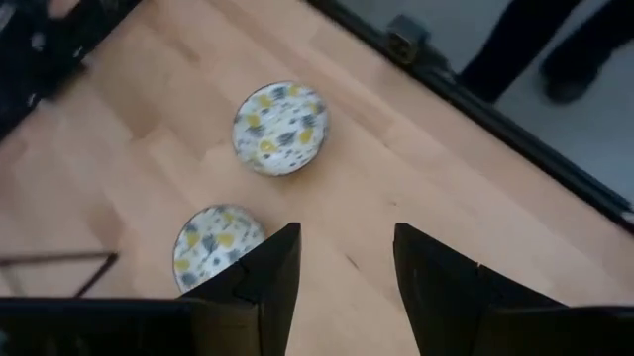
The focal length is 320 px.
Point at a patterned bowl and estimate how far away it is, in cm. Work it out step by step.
Position in the image: (221, 233)
Edges: (174, 267), (248, 214)
Apparent size = √((248 − 174)² + (267 − 214)²) = 91 px
Actual size ≈ 10.9 cm
Distance = focal length × actual size ÷ apparent size = 320 × 10.9 ÷ 91 = 38.3 cm
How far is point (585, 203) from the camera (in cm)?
38.4
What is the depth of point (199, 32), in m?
0.517
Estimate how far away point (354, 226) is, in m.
0.413
